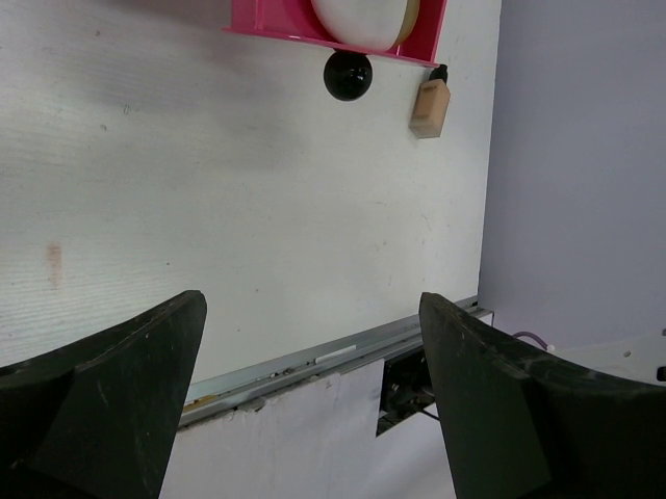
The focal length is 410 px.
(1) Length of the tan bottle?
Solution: About 0.099 m.
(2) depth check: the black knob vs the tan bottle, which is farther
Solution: the tan bottle
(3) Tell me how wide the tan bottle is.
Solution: The tan bottle: about 0.040 m.
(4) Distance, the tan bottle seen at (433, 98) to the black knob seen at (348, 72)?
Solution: Roughly 0.309 m in a straight line.
